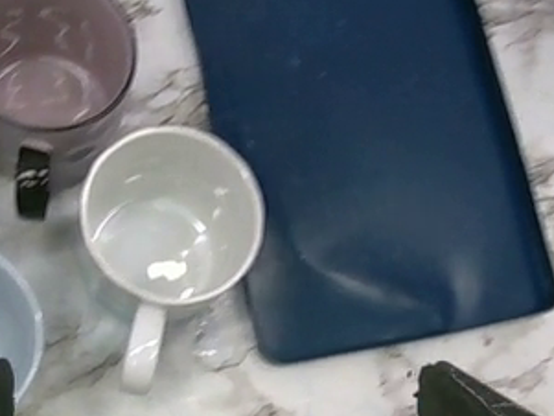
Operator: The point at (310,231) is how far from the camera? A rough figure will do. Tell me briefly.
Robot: 456 mm or so.
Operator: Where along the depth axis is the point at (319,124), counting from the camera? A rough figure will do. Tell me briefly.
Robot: Roughly 483 mm.
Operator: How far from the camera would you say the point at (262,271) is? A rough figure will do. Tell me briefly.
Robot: The camera is 438 mm from the point at (262,271).
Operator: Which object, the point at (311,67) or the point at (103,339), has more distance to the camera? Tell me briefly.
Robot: Looks like the point at (311,67).
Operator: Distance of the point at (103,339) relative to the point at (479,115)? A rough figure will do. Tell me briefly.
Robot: It comes to 303 mm.
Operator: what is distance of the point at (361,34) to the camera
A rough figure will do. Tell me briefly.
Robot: About 516 mm.
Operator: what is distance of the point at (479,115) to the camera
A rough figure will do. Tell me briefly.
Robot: Maybe 523 mm.
